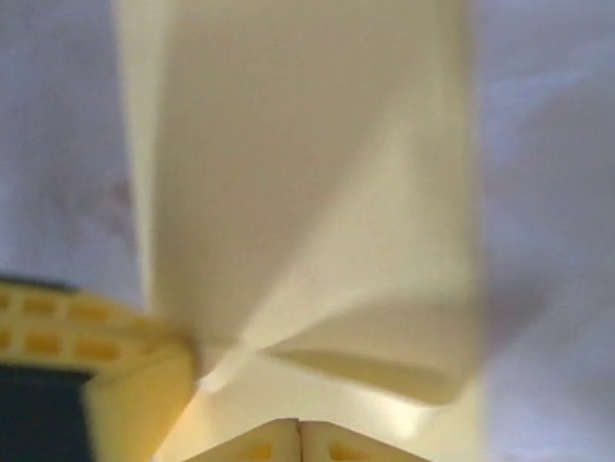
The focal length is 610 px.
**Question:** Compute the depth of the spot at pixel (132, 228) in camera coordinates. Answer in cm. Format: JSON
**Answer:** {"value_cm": 17.4}

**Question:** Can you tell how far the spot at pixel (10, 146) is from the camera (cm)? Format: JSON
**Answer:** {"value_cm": 21.4}

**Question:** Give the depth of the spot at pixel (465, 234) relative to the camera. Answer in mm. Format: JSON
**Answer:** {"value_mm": 111}

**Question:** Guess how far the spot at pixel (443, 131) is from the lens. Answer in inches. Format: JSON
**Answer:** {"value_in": 4.3}

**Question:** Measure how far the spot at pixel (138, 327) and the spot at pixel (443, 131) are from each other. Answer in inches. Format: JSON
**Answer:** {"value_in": 3.7}

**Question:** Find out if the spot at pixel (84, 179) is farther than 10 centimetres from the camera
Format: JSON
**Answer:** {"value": true}

